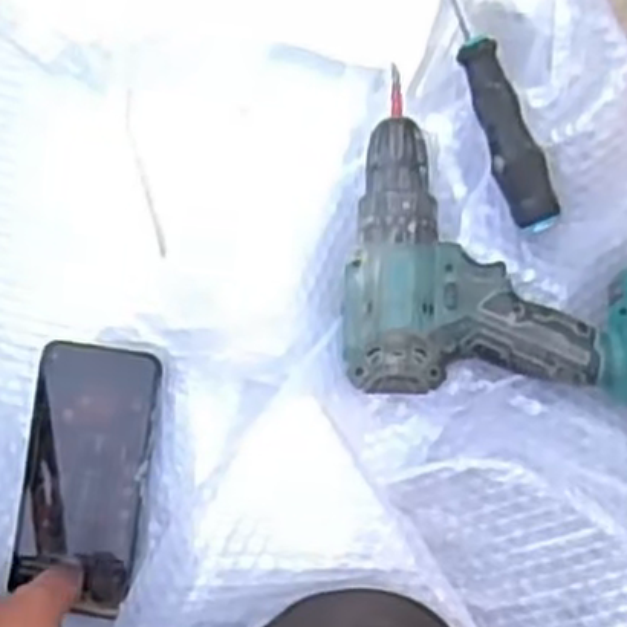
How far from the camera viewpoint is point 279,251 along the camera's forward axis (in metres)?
0.686

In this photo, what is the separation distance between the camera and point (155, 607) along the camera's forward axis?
626 mm

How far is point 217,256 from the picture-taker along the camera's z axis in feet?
2.252

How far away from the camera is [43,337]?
2.242 ft

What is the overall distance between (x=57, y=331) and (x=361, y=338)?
0.194 m

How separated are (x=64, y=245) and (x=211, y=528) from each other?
207 millimetres

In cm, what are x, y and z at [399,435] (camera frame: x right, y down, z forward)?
(5.2, 7.5, 66.6)

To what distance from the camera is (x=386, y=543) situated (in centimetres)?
59.4

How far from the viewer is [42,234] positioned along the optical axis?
27.14 inches

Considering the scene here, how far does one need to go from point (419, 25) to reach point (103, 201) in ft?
0.737

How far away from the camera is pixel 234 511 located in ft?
1.988

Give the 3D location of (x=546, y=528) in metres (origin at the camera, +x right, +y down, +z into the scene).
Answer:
(0.137, 0.127, 0.643)

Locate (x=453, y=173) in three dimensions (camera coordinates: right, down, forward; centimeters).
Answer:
(8.4, -8.4, 67.4)

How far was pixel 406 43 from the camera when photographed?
0.693 m

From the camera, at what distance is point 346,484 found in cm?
59.9
